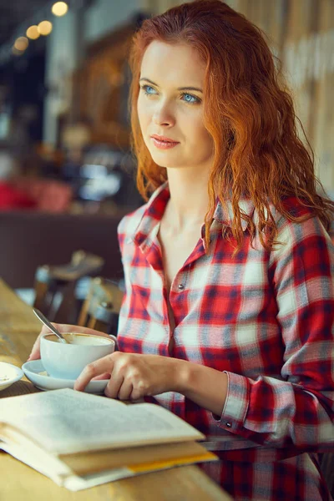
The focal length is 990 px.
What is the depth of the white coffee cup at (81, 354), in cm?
135.4
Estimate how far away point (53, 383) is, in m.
1.345
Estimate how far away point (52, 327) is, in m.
1.471
